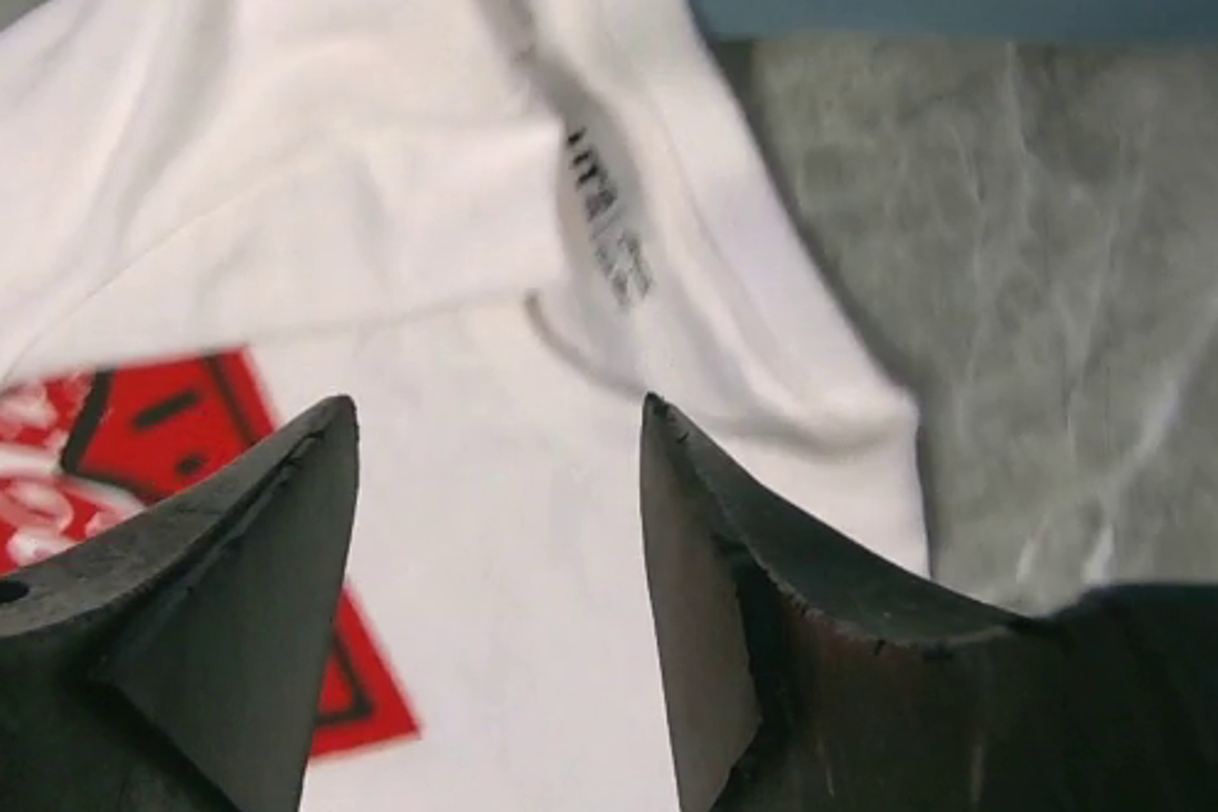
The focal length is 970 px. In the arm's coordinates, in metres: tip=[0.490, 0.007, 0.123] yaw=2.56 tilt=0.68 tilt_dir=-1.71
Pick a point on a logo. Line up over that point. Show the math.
Logo: at (70, 456)
Spot straight below the gripper: (654, 264)
Gap right in the picture: about -0.201 m
Gap up in the picture: about -0.083 m
Picture right, in the arm's axes = (cos(yaw), sin(yaw)) = (cos(2.56), sin(2.56)) = (-0.836, 0.549)
Picture up, in the arm's axes = (-sin(yaw), cos(yaw)) = (-0.549, -0.836)
Move = gap right * picture right + gap up * picture up = -0.201 * (-0.836, 0.549) + (-0.083) * (-0.549, -0.836) = (0.214, -0.041) m
New position = tip + move = (0.490, 0.007) + (0.214, -0.041) = (0.704, -0.034) m
Length of the move = sqrt(0.214^2 + (-0.041)^2) = 0.218 m
Lined up to begin with (within 0.02 m)? 0.218 >= 0.02, so no
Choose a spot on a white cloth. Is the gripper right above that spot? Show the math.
White cloth: at (387, 121)
Spot straight below the gripper: (654, 264)
Gap right in the picture: about -0.064 m
Gap up in the picture: about 0.036 m
Picture right, in the arm's axes = (cos(yaw), sin(yaw)) = (cos(2.56), sin(2.56)) = (-0.836, 0.549)
Picture up, in the arm's axes = (-sin(yaw), cos(yaw)) = (-0.549, -0.836)
Move = gap right * picture right + gap up * picture up = -0.064 * (-0.836, 0.549) + 0.036 * (-0.549, -0.836) = (0.034, -0.065) m
New position = tip + move = (0.490, 0.007) + (0.034, -0.065) = (0.524, -0.058) m
Length of the move = sqrt(0.034^2 + (-0.065)^2) = 0.073 m
Lined up (within 0.02 m)? 0.073 >= 0.02, so no
